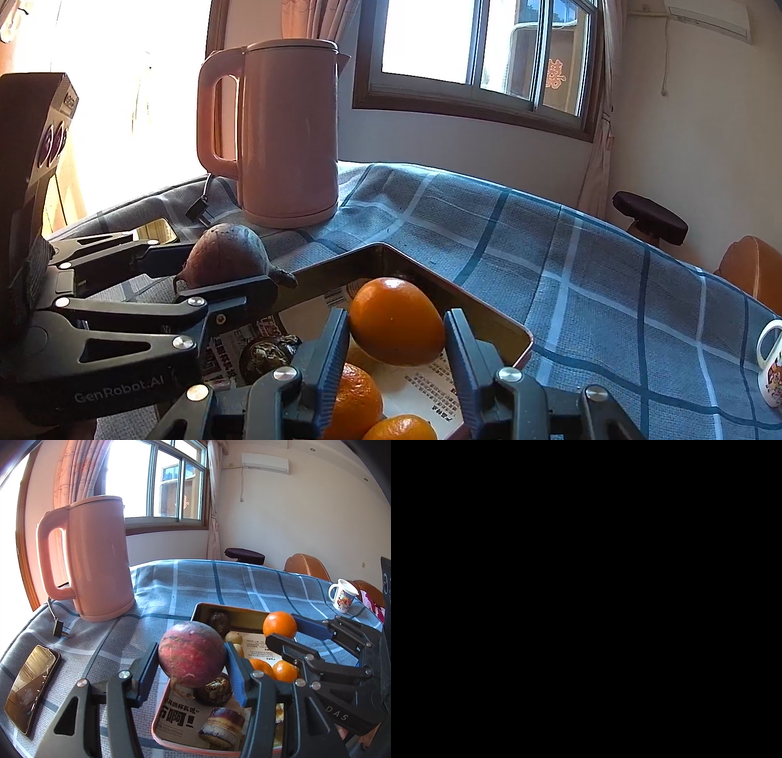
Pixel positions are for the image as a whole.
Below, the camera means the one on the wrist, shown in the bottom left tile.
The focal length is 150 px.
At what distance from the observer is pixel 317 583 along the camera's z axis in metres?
0.405

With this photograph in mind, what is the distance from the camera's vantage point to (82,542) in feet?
0.603

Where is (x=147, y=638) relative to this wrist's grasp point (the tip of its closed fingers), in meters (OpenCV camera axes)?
(-0.067, 0.014, 0.096)

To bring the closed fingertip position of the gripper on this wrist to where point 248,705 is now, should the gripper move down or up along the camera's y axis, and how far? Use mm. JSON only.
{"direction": "down", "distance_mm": 18}

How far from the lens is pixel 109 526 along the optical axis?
8.17 inches

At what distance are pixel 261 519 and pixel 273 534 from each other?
1.039ft

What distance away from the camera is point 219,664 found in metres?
0.096

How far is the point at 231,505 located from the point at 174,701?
2756 millimetres

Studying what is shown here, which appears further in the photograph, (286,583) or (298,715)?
(286,583)

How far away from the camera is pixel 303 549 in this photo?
1.805 meters

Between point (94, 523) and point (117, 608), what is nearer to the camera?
point (94, 523)

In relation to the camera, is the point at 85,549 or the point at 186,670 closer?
the point at 186,670

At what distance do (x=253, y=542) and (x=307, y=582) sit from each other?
2160mm

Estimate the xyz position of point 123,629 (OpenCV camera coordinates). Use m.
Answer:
(-0.115, 0.037, 0.234)

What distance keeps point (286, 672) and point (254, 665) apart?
46 millimetres

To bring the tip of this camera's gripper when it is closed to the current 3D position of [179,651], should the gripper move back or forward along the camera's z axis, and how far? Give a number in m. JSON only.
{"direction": "back", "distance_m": 0.038}

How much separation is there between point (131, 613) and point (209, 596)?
0.178 meters

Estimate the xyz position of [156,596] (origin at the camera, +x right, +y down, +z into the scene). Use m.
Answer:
(-0.079, -0.024, 0.331)

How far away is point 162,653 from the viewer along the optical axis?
0.098 metres

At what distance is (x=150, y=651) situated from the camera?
0.101m

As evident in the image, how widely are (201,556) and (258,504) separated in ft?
4.453

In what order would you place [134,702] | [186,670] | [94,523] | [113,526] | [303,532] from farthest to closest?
[303,532], [113,526], [94,523], [186,670], [134,702]

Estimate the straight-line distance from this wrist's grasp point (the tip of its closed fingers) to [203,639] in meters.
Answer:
0.038

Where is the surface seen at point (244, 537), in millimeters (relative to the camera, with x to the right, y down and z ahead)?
(902, -1195, 2236)

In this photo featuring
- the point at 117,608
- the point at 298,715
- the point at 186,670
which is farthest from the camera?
the point at 117,608

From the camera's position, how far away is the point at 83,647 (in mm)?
188

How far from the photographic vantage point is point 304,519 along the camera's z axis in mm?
1552
